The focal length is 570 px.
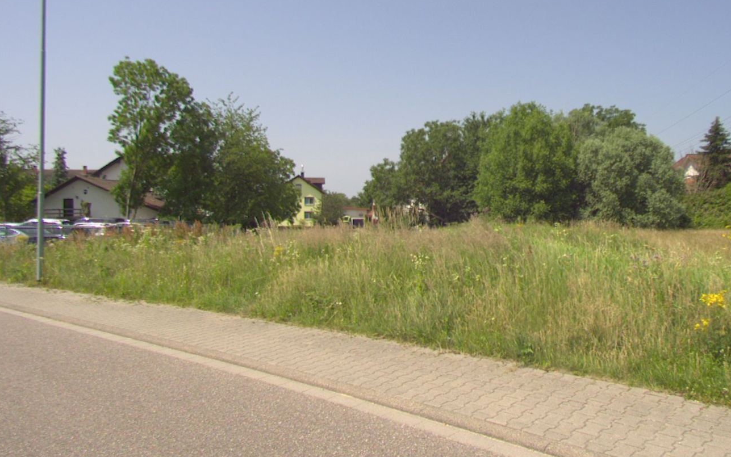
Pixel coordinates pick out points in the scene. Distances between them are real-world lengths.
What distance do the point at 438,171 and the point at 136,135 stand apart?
28367 millimetres

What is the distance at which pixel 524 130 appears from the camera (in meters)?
47.2

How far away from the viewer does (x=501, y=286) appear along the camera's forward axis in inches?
241

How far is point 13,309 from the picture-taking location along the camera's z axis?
32.4 ft

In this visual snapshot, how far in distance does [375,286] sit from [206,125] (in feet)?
175

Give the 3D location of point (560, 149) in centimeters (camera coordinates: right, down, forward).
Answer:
(1639, -643, 4600)

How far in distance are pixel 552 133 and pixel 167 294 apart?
42.3 m

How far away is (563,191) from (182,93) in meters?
35.5

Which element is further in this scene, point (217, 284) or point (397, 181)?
point (397, 181)

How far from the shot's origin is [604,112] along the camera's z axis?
56.1 meters

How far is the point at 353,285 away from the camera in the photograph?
25.9 feet

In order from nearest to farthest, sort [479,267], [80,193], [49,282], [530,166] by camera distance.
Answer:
[479,267] < [49,282] < [530,166] < [80,193]

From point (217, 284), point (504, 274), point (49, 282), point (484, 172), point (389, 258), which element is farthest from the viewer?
point (484, 172)

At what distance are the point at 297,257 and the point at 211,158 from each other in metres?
53.1

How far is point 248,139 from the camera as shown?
57750 mm

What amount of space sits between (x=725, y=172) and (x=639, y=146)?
20.9 metres

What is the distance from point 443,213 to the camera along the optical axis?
193 feet

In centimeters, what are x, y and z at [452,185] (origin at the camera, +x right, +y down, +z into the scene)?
(837, -403, 5362)

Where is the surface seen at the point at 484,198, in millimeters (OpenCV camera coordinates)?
(9682, -2344, 45095)

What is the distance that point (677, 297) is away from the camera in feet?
17.1

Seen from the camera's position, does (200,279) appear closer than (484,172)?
Yes

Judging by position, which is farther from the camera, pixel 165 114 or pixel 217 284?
pixel 165 114

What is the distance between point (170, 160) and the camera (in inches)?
2347
